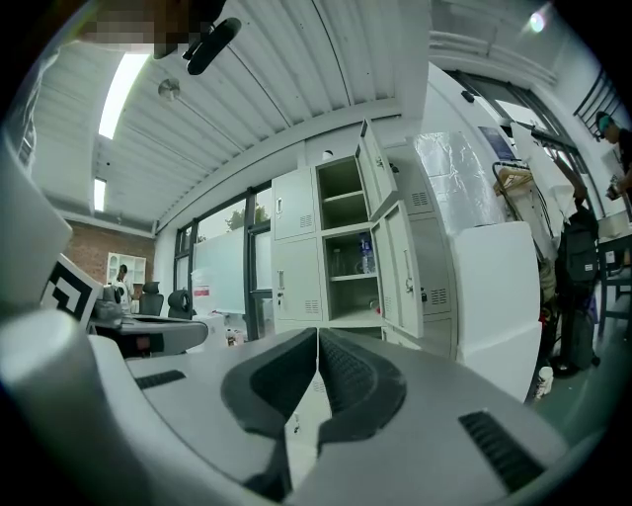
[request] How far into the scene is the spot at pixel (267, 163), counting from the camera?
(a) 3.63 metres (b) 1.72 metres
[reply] b
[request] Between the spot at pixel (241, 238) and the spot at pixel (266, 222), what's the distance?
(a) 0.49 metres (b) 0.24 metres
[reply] a
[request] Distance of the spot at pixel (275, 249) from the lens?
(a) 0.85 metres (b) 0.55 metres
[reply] a
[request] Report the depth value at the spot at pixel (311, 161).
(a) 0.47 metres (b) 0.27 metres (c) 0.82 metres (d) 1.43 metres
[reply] d
